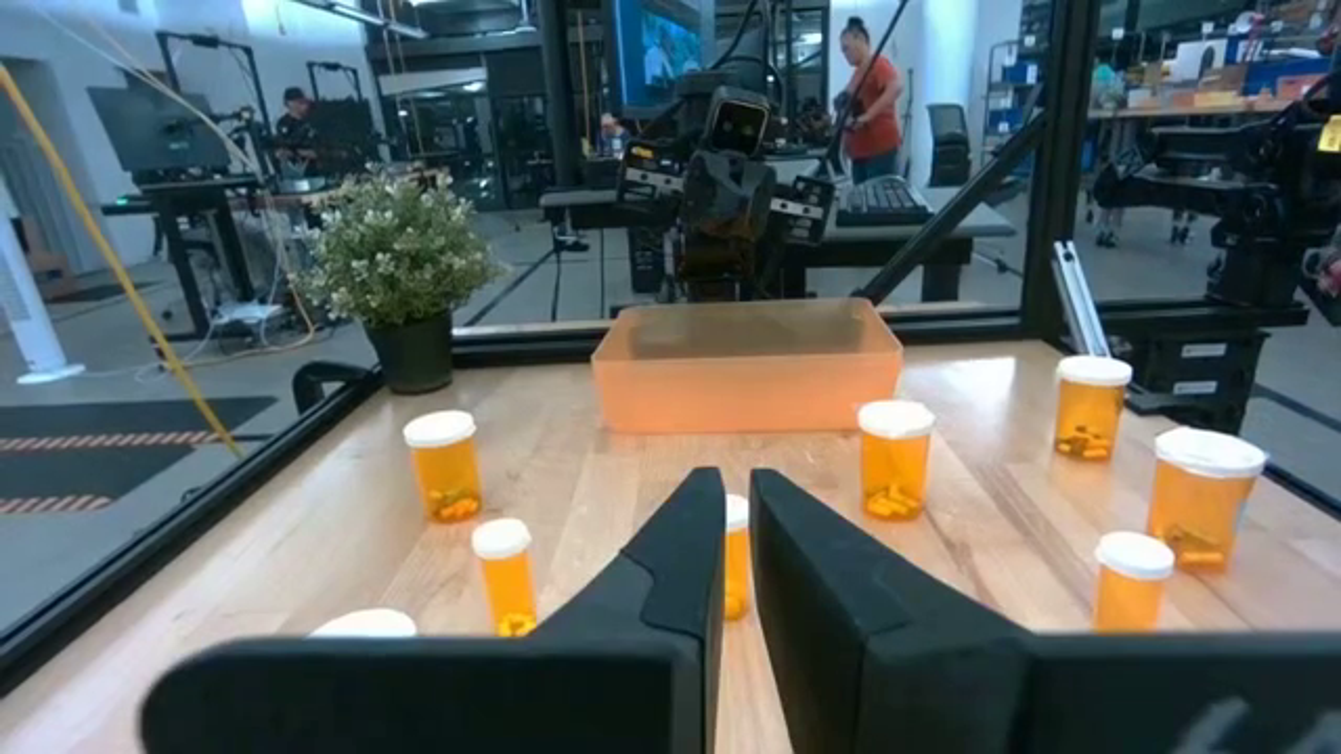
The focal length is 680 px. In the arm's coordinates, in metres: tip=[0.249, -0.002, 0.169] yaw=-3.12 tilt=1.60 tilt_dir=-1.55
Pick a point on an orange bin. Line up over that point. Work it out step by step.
Orange bin: at (765, 365)
Spot straight below the gripper: below the picture
Gap right in the picture ≈ 0.050 m
Gap up in the picture ≈ 0.405 m
Picture right, in the arm's axes = (cos(yaw), sin(yaw)) = (cos(-3.12), sin(-3.12)) = (-1.000, -0.022)
Picture up, in the arm's axes = (-sin(yaw), cos(yaw)) = (0.022, -1.000)
Move = gap right * picture right + gap up * picture up = 0.050 * (-1.000, -0.022) + 0.405 * (0.022, -1.000) = (-0.041, -0.406) m
Goal = tip + move = (0.249, -0.002) + (-0.041, -0.406) = (0.208, -0.408) m
Distance to move = sqrt((-0.041)^2 + (-0.406)^2) = 0.408 m
Lined up to begin with (within 0.02 m)? 0.408 >= 0.02, so no
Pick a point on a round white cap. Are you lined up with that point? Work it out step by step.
Round white cap: at (1134, 553)
Spot straight below the gripper: below the picture
Gap right in the picture ≈ 0.174 m
Gap up in the picture ≈ 0.148 m
Picture right, in the arm's axes = (cos(yaw), sin(yaw)) = (cos(-3.12), sin(-3.12)) = (-1.000, -0.022)
Picture up, in the arm's axes = (-sin(yaw), cos(yaw)) = (0.022, -1.000)
Move = gap right * picture right + gap up * picture up = 0.174 * (-1.000, -0.022) + 0.148 * (0.022, -1.000) = (-0.171, -0.152) m
Goal = tip + move = (0.249, -0.002) + (-0.171, -0.152) = (0.078, -0.154) m
Distance to move = sqrt((-0.171)^2 + (-0.152)^2) = 0.229 m
Lined up (within 0.02 m)? 0.229 >= 0.02, so no
